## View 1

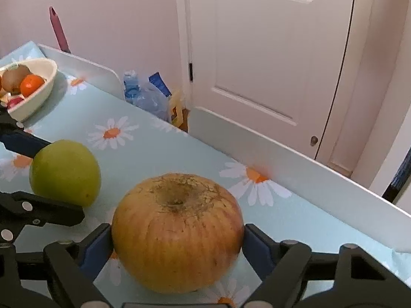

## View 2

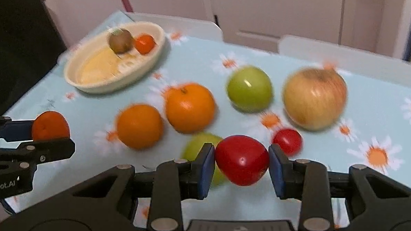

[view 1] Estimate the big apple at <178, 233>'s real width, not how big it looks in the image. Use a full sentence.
Edge to edge, the big apple at <178, 233> spans 6.0cm.

